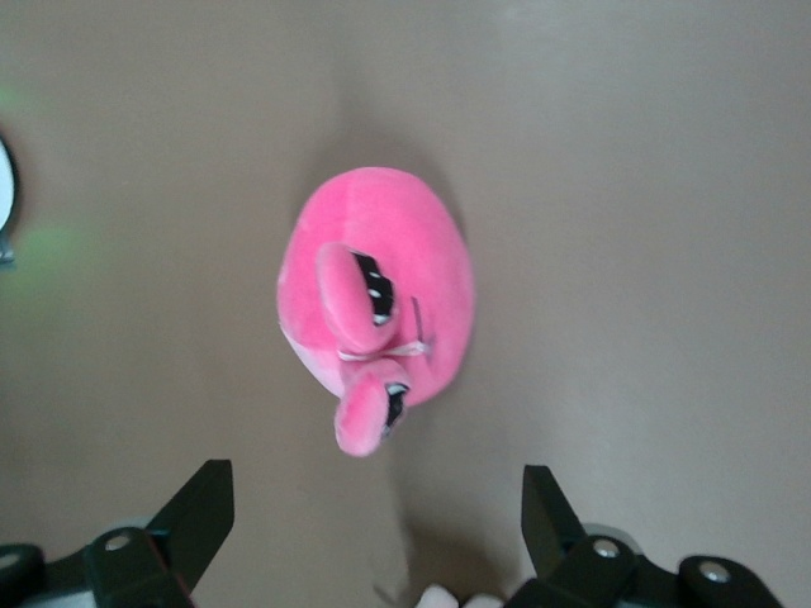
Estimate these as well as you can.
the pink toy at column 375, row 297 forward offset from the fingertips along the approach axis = 10 centimetres
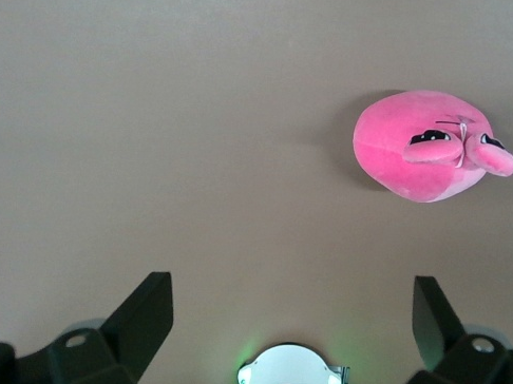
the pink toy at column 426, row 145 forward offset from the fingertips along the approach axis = 28 centimetres
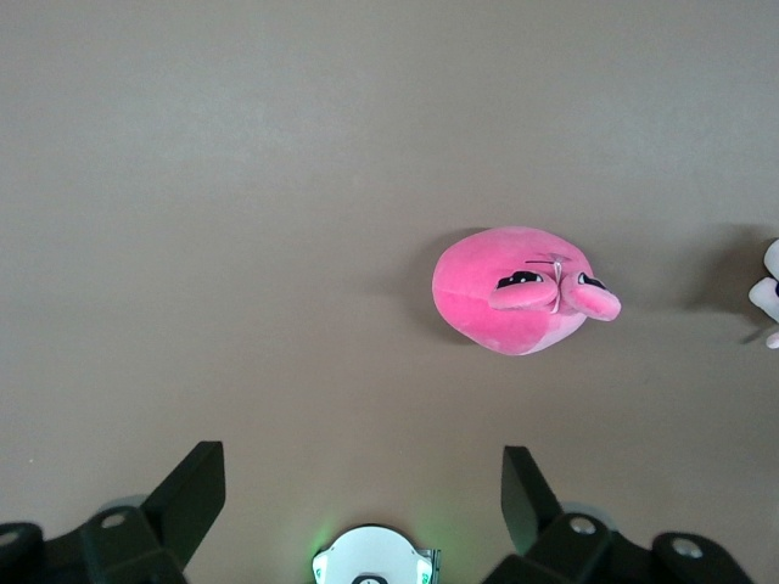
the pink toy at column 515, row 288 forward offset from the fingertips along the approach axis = 28 centimetres
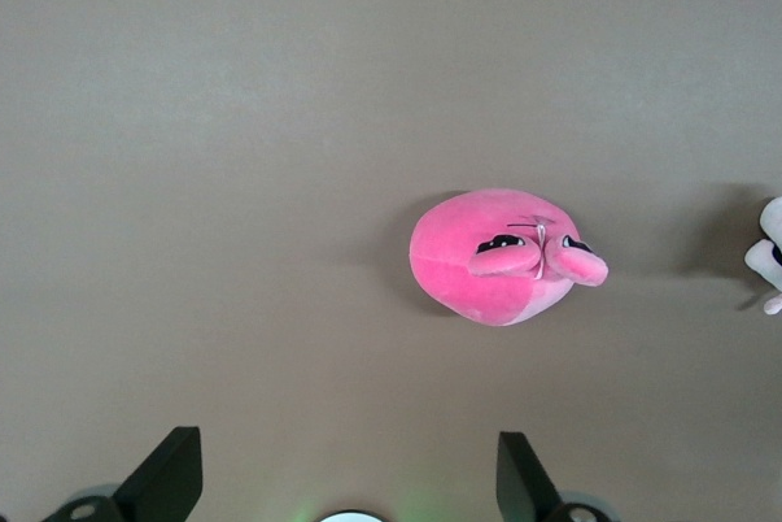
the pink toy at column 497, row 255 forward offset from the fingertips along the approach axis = 28 centimetres
